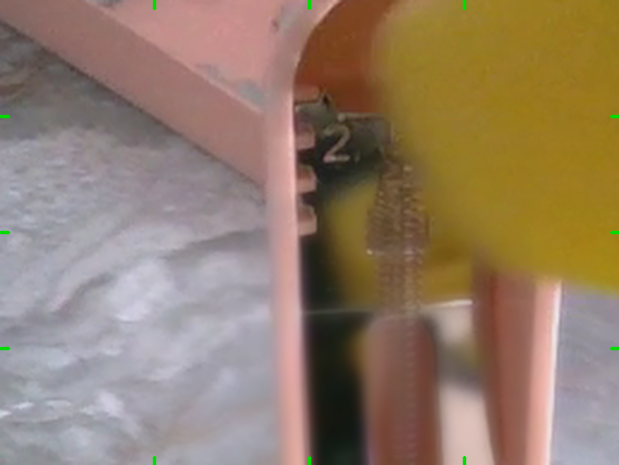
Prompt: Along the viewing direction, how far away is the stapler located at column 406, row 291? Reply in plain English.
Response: About 3.0in from the camera.

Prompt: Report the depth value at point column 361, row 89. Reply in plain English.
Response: Close to 2.9in.

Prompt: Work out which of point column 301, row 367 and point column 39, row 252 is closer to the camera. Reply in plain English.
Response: Point column 301, row 367 is in front.

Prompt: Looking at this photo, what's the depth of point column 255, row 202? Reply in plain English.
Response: Looks like 12.8in.

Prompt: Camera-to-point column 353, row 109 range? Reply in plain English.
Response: Estimated at 2.9in.

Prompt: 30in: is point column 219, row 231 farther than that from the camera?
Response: No.

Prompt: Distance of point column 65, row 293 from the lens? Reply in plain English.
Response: It's roughly 11.4in from the lens.

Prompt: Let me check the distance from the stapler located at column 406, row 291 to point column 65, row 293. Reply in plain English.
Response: I'd say 9.0in.

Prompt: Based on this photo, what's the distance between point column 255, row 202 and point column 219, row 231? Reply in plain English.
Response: Somewhere around 0.7in.

